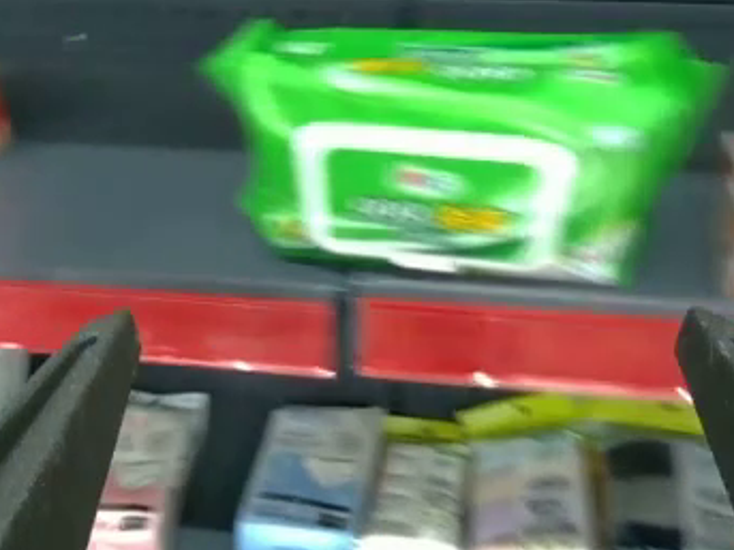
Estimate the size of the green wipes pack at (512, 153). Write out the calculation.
True span ≈ 18.5 cm
Opposite edges: (251, 147), (679, 158)
Span in pixels = √((679 − 251)² + (158 − 147)²) = 428 px
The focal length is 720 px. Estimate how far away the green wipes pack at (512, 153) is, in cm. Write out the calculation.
Distance = focal length × true span / span in pixels = 720 × 18.5 / 428 = 31.1 cm
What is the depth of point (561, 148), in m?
0.289
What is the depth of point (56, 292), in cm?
38.2
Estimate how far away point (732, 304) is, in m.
0.332
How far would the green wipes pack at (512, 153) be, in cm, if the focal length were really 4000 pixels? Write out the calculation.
Distance = focal length × true span / span in pixels = 4000 × 18.5 / 428 = 172.9 cm
